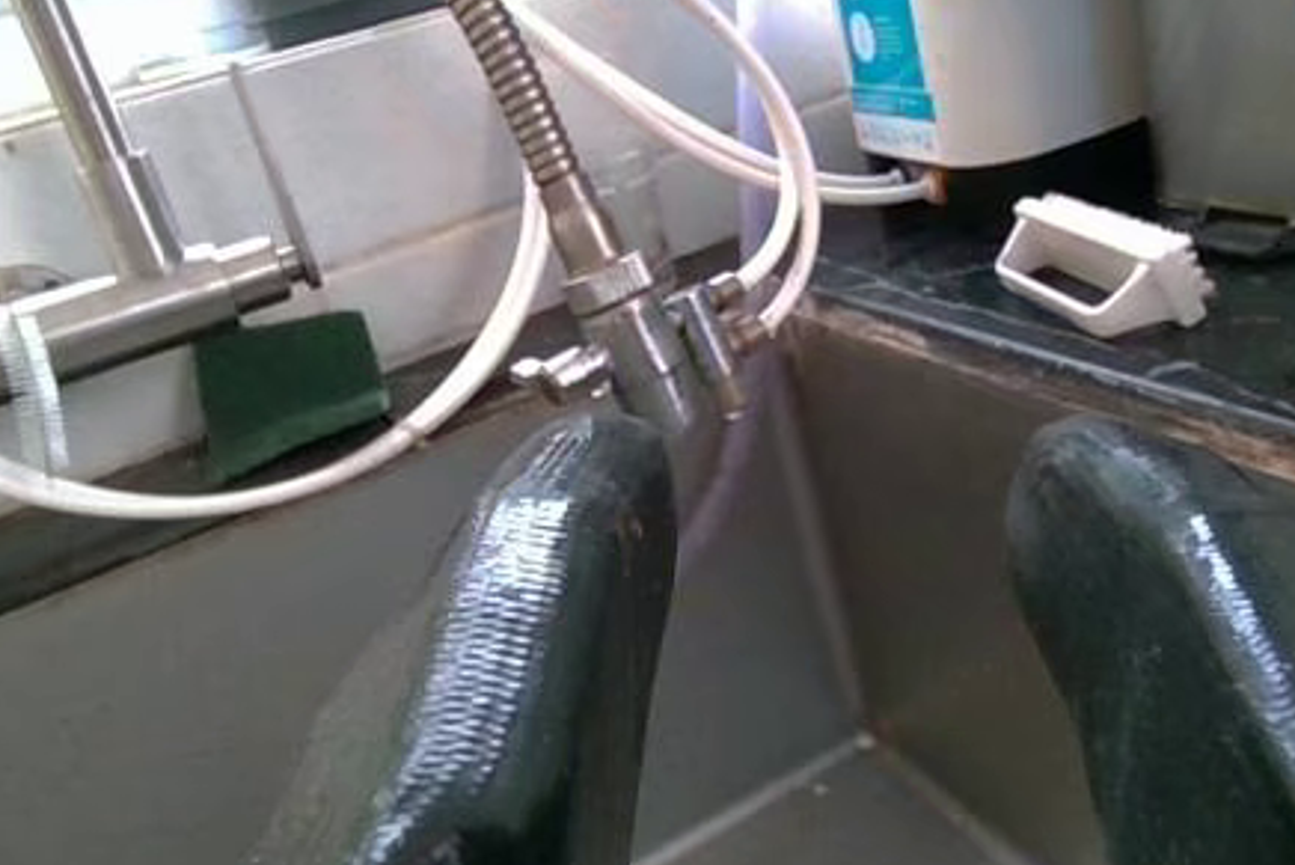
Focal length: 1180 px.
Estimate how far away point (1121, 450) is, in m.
0.087
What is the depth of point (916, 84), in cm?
42.7
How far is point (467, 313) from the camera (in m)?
0.471
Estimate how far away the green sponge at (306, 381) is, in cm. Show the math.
True size ≈ 6.2 cm
Edges: (202, 414), (375, 360)
Size in the image = sqrt((375 - 202)^2 + (414 - 360)^2) = 181 px
Distance = focal length * true size / size in the image = 1180 * 6.2 / 181 = 40.4 cm
